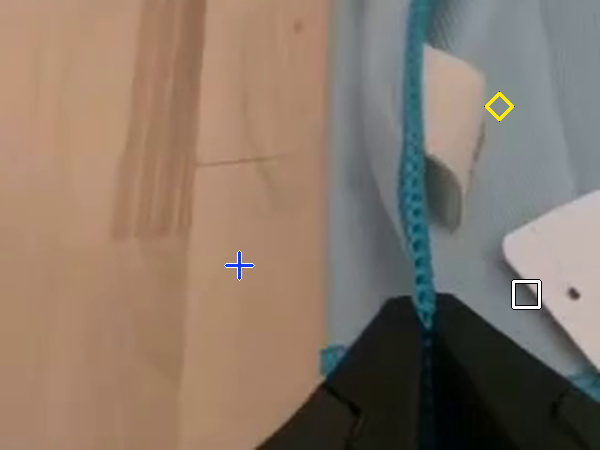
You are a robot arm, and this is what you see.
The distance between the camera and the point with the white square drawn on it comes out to 17.2 centimeters.
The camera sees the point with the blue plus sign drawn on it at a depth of 20.6 centimeters.
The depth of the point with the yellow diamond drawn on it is 18.6 centimeters.
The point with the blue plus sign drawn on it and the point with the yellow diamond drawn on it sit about 8.5 centimeters from each other.
